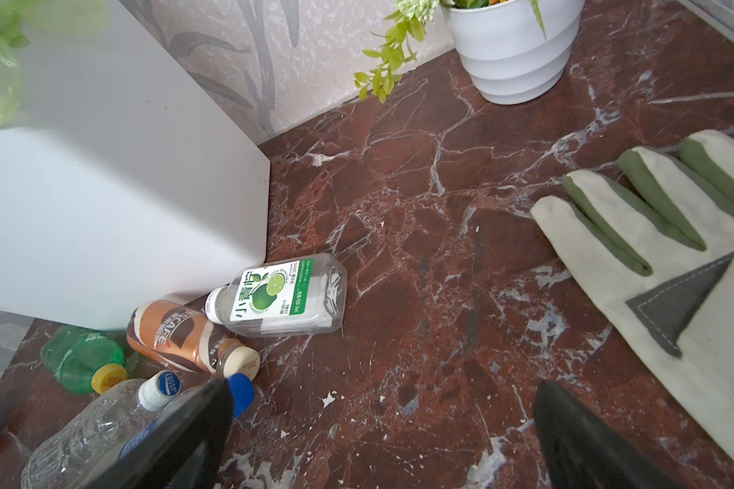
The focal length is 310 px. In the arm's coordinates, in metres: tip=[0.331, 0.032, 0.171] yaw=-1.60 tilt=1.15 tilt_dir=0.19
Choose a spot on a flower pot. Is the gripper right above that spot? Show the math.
Flower pot: at (513, 59)
Spot straight below the gripper: (480, 429)
Gap right in the picture ≈ 0.097 m
Gap up in the picture ≈ 0.261 m
Picture right, in the arm's axes = (cos(yaw), sin(yaw)) = (cos(-1.60), sin(-1.60)) = (-0.029, -1.000)
Picture up, in the arm's axes = (-sin(yaw), cos(yaw)) = (1.000, -0.029)
Move = gap right × picture right + gap up × picture up = 0.097 × (-0.029, -1.000) + 0.261 × (1.000, -0.029) = (0.258, -0.105) m
Goal = tip + move = (0.331, 0.032) + (0.258, -0.105) = (0.589, -0.073) m
Distance to move = √(0.258² + (-0.105)²) = 0.279 m
Lined up (within 0.02 m)? 0.279 ≥ 0.02, so no
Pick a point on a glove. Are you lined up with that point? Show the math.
Glove: at (698, 264)
Spot straight below the gripper: (480, 429)
Gap right in the picture ≈ 0.157 m
Gap up in the picture ≈ 0.078 m
Picture right, in the arm's axes = (cos(yaw), sin(yaw)) = (cos(-1.60), sin(-1.60)) = (-0.029, -1.000)
Picture up, in the arm's axes = (-sin(yaw), cos(yaw)) = (1.000, -0.029)
Move = gap right × picture right + gap up × picture up = 0.157 × (-0.029, -1.000) + 0.078 × (1.000, -0.029) = (0.073, -0.159) m
Goal = tip + move = (0.331, 0.032) + (0.073, -0.159) = (0.404, -0.127) m
Distance to move = √(0.073² + (-0.159)²) = 0.175 m
Lined up (within 0.02 m)? 0.175 ≥ 0.02, so no
